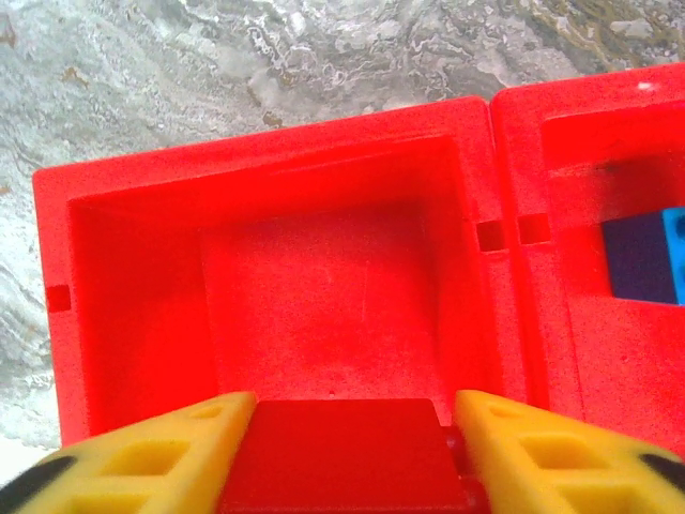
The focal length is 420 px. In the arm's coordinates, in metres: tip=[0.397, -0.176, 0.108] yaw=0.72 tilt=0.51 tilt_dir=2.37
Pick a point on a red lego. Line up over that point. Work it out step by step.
Red lego: pixel (343, 455)
Spot straight below the gripper: (353, 415)
Error right in the picture: about -0.001 m
Error up in the picture: about -0.002 m
Picture right, in the arm's axes = (cos(yaw), sin(yaw)) = (cos(0.72), sin(0.72)) = (0.752, 0.659)
Picture up, in the arm's axes = (-sin(yaw), cos(yaw)) = (-0.659, 0.752)
Move = error right * picture right + error up * picture up = -0.001 * (0.752, 0.659) + (-0.002) * (-0.659, 0.752) = (0.001, -0.002) m
New position = tip + move = (0.397, -0.176) + (0.001, -0.002) = (0.398, -0.178) m
Length of the move = sqrt(0.001^2 + (-0.002)^2) = 0.002 m
Already lined up (within 0.02 m)? 0.002 < 0.02, so yes
